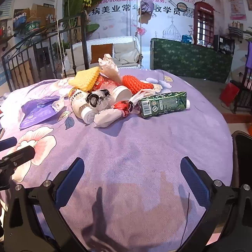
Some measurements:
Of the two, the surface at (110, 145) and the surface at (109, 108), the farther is the surface at (109, 108).
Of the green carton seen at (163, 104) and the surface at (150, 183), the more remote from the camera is the green carton seen at (163, 104).
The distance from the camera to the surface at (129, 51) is one hundred fifty-nine centimetres.
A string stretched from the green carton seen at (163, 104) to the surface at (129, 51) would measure one hundred seventy centimetres.
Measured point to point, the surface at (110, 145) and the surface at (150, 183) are ten centimetres apart.
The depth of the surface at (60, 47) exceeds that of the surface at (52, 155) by fifty-seven centimetres.
